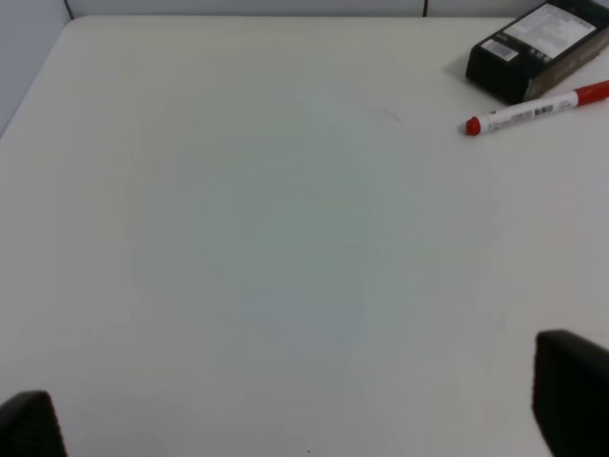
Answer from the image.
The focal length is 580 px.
> In this image, which is closer: point <29, 160> or point <210, 72>? Answer in a sentence.
Point <29, 160> is closer to the camera.
> I want to know how far point <326, 152> is from the camera. Answer in a sentence.
I'd say 47.2 cm.
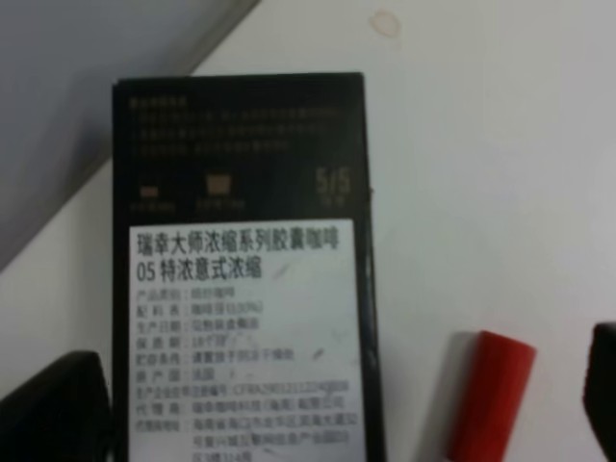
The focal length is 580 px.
> I want to know how far point <314, 317> is from the camera. Answer in a sentence.
I'd say 14.4 cm.
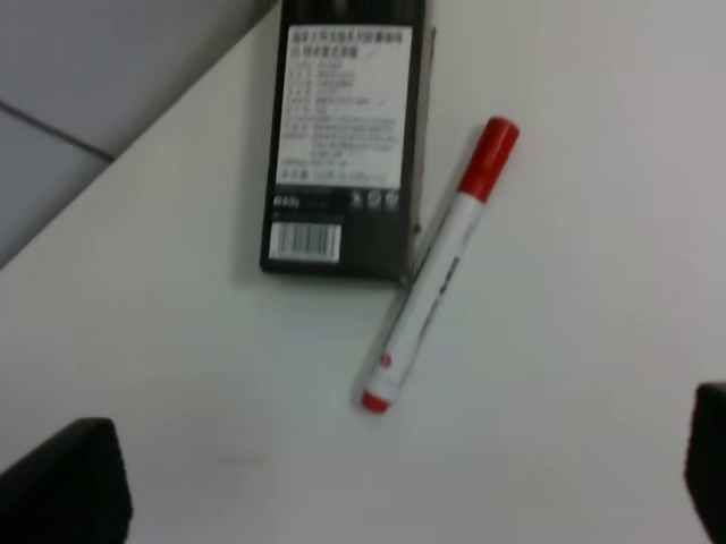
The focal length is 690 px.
> I want to know how far point <511, 300> is from the camera. Answer in a sentence.
I'd say 29.2 cm.
